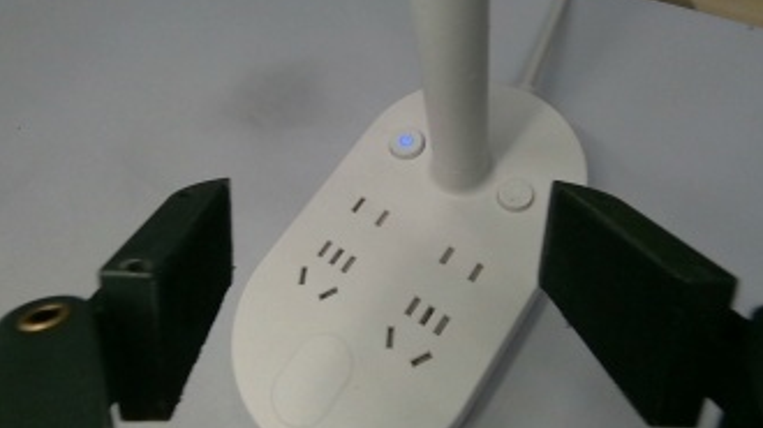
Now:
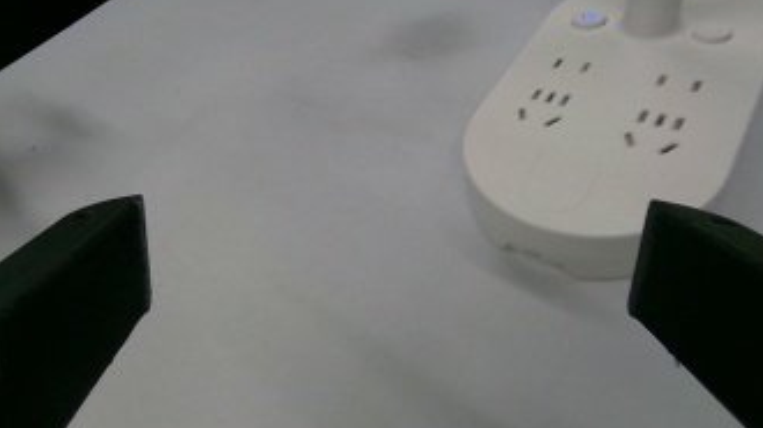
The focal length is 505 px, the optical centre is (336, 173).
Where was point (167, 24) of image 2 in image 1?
[25, 22]
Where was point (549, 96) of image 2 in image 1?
[335, 253]
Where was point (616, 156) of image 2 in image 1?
[371, 358]
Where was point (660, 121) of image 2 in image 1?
[426, 317]
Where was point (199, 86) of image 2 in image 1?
[42, 126]
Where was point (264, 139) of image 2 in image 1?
[89, 219]
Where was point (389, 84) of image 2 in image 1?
[222, 162]
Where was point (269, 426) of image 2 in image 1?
out of view
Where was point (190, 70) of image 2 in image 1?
[37, 99]
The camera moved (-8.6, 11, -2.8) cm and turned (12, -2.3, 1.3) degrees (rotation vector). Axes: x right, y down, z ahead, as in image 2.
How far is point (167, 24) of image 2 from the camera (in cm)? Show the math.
Same point in image 1: (25, 22)
Lens distortion: small
Without the rotation = (25, 22) rotated by (-12, 2.3, -1.3) degrees = (61, 140)
Parallax in y = 140 - 24 = 116 px
Pixels from centre = 140 - 173 = -33 px
Depth = (focal length × move down - pixels from centre × move ahead) / parallax = (505 × 11 - (-33) × (-2.8)) / 116 = (5555 - 92.4) / 116 = 5462.6 / 116 = 47.1 cm
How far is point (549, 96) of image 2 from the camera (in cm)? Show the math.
Same point in image 1: (335, 253)
Lens distortion: small
Without the rotation = (335, 253) rotated by (-12, 2.3, -1.3) degrees = (359, 367)
Parallax in y = 367 - 96 = 271 px
Pixels from centre = 367 - 173 = 194 px
Depth = (focal length × move down - pixels from centre × move ahead) / parallax = (505 × 11 - 194 × (-2.8)) / 271 = (5555 - (-543.2)) / 271 = 6098.2 / 271 = 22.5 cm
